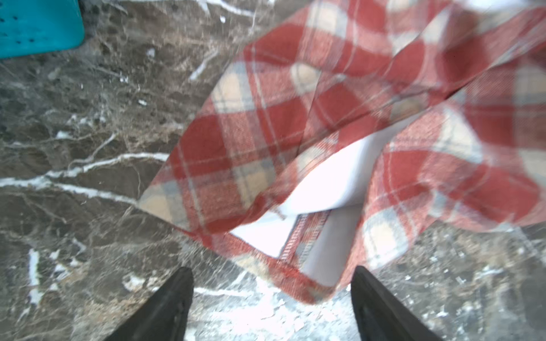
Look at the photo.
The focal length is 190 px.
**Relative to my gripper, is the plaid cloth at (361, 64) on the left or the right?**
In this image, the plaid cloth at (361, 64) sits on the gripper's right.

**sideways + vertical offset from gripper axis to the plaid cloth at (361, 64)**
Aligning the claw with the plaid cloth at (361, 64) in gripper coordinates takes 0.103 meters right and 0.091 meters up.

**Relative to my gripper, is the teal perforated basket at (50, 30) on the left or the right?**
In this image, the teal perforated basket at (50, 30) sits on the gripper's left.

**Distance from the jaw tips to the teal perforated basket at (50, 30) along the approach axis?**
The teal perforated basket at (50, 30) lies ahead of the gripper tips, along the gripper axis, by 0.123 meters.

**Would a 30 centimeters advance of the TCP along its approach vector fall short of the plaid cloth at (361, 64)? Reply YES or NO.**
NO

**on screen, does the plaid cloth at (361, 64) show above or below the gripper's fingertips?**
The plaid cloth at (361, 64) appears above the gripper's fingertips in the photo.

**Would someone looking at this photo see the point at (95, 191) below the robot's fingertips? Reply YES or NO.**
NO.

